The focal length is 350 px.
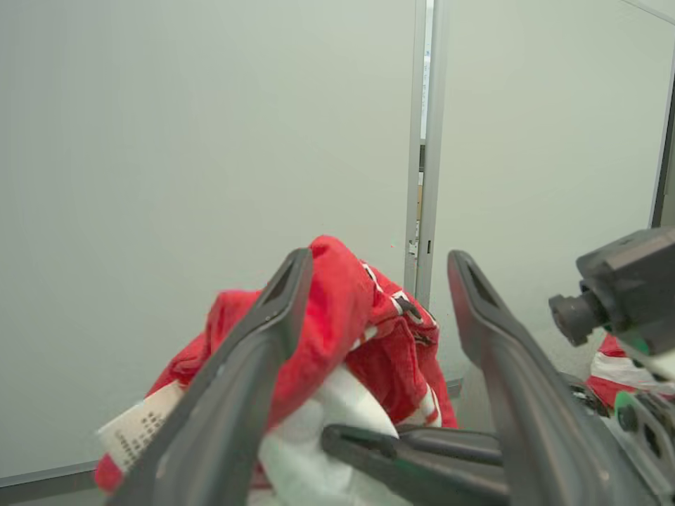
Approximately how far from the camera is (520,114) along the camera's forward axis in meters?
0.866

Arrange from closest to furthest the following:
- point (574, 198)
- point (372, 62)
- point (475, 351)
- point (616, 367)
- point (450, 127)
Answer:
point (475, 351), point (616, 367), point (372, 62), point (450, 127), point (574, 198)

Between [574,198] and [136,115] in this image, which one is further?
[574,198]

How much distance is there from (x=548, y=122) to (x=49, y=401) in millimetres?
1334

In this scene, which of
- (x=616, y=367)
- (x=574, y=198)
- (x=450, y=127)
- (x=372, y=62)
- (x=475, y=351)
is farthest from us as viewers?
(x=574, y=198)

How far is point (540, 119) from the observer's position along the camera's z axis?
0.887m

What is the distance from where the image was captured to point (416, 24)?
0.742 m

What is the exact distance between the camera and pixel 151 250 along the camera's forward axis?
0.685m

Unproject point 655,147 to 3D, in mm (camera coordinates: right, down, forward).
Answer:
(1086, -359, 1036)

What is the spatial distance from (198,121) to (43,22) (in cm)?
27.3

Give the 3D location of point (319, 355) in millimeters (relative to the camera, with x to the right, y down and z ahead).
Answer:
(-6, 37, 129)

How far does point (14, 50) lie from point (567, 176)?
1.282 metres

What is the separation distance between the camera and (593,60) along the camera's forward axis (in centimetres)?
89.0

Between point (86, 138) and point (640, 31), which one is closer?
point (86, 138)

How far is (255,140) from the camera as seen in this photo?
0.697m

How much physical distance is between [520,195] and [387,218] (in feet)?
1.367

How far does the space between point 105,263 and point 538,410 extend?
76.5cm

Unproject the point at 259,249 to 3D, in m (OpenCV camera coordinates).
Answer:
(-0.162, -0.008, 0.747)

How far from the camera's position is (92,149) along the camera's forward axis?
619 mm

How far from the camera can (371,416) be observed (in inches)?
5.31

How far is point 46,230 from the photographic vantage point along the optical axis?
2.051 feet

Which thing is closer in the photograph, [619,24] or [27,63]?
[27,63]

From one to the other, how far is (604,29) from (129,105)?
1.229 meters
